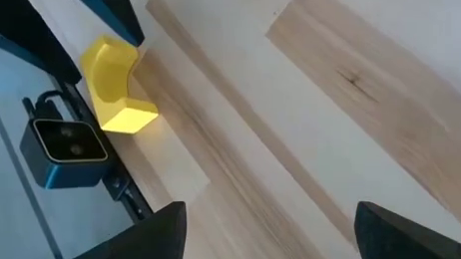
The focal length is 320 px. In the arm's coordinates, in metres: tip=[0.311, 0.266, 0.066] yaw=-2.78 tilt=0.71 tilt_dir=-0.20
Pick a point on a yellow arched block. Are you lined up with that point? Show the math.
Yellow arched block: pixel (125, 114)
Where the gripper would land if it went straight down: (342, 198)
Error right in the picture ≈ -0.135 m
Error up in the picture ≈ 0.050 m
Picture right, in the arm's axes = (cos(yaw), sin(yaw)) = (cos(-2.78), sin(-2.78)) = (-0.935, -0.354)
Picture up, in the arm's axes = (-sin(yaw), cos(yaw)) = (0.354, -0.935)
Move = error right * picture right + error up * picture up = -0.135 * (-0.935, -0.354) + 0.050 * (0.354, -0.935) = (0.144, 0.001) m
New position = tip + move = (0.311, 0.266) + (0.144, 0.001) = (0.455, 0.267) m
Distance to move = sqrt(0.144^2 + 0.001^2) = 0.144 m
Lined up (within 0.02 m)? 0.144 >= 0.02, so no
